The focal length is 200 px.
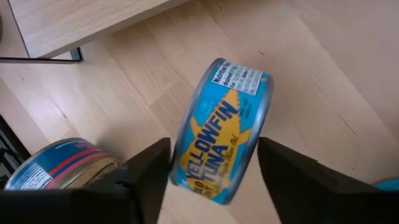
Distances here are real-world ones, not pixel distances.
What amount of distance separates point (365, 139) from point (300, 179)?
11.1cm

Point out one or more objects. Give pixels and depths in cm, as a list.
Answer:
- yellowfin tuna tin [222,130]: 8.9 cm

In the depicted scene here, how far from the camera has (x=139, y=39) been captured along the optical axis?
0.597 ft

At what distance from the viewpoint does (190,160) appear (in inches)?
3.65

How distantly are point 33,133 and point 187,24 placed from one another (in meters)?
0.240

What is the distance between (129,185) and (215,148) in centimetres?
4.2

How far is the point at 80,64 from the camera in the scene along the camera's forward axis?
0.684 feet

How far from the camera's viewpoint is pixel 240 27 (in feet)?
0.503

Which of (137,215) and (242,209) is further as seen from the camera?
(242,209)

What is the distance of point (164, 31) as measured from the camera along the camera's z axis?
0.567 ft

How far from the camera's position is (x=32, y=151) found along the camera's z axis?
0.262 meters

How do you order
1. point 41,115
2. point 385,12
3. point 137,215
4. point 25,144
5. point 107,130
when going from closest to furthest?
point 137,215
point 385,12
point 107,130
point 41,115
point 25,144

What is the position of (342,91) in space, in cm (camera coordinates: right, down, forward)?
(10.1, -1.4, 14.1)

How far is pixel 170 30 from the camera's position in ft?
0.561

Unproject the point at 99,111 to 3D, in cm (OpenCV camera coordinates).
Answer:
(-10.4, 0.0, 21.3)

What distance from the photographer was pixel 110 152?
0.220m

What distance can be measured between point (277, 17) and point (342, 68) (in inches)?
2.25

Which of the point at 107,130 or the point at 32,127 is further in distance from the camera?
the point at 32,127
